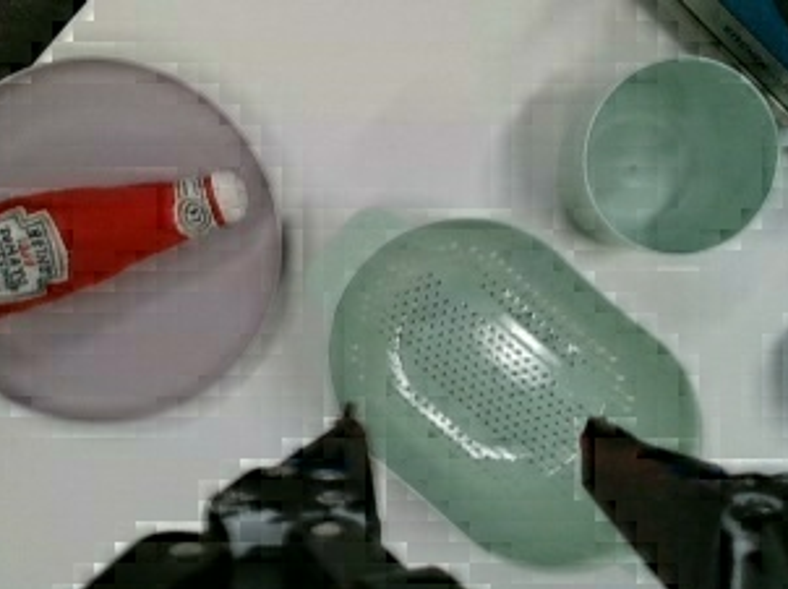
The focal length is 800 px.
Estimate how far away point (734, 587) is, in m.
0.122
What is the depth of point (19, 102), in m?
0.545
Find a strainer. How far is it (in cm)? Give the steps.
Position in the image: (486, 353)
Endpoints: (418, 489), (591, 287)
Size in the image = √((591 − 418)² + (489 − 287)²) = 266 px
Physical size ≈ 17.9 cm
Depth = focal length × physical size ÷ size in the image = 800 × 17.9 ÷ 266 = 53.8 cm
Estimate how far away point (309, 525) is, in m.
0.111
